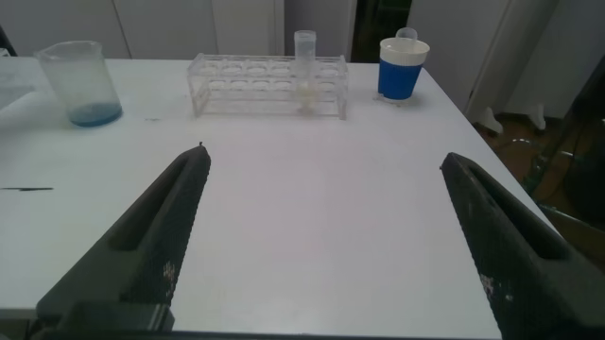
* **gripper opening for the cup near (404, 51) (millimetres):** 64
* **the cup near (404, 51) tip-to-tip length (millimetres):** 100
